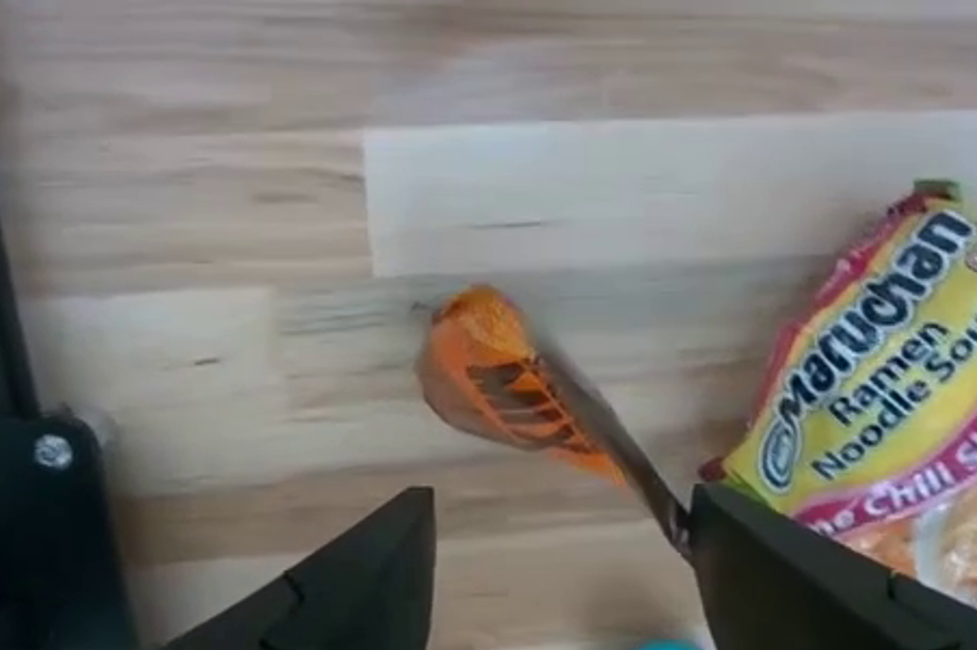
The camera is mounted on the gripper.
**If the standing pouch and the shrimp ramen packet located at <917, 389> swapped places, would the standing pouch end up farther left in the picture?**
No

**To move the shrimp ramen packet located at <917, 389> toward the frame edge it is already nearest, should the wrist yaw left or right?**
Left

